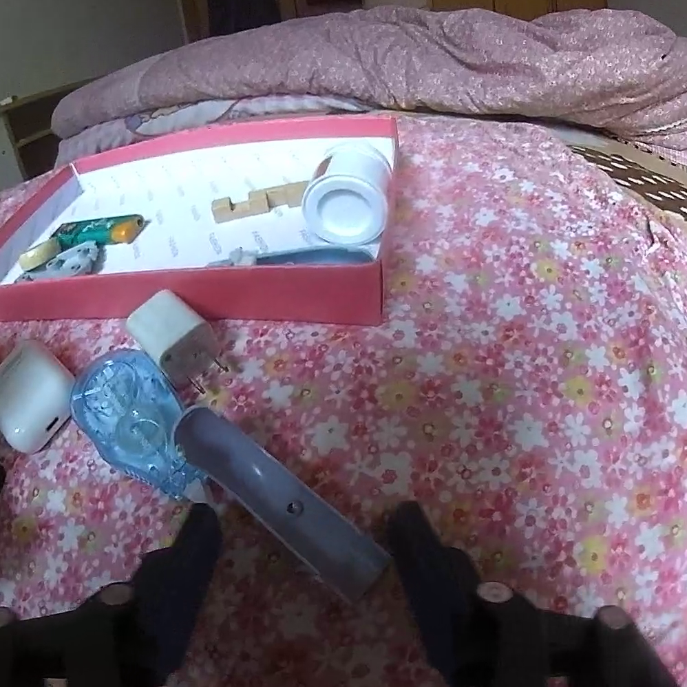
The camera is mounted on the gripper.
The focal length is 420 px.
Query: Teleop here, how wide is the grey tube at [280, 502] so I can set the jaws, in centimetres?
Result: 1.8 centimetres
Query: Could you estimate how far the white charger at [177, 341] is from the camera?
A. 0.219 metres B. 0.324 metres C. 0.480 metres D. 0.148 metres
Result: D
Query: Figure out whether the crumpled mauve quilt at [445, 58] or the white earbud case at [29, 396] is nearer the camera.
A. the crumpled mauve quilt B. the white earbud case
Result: B
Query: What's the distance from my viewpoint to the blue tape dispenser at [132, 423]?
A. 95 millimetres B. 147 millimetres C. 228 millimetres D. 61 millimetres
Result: B
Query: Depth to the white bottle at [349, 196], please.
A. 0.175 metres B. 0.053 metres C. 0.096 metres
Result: A
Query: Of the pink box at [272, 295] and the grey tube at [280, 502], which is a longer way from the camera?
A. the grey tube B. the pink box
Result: B
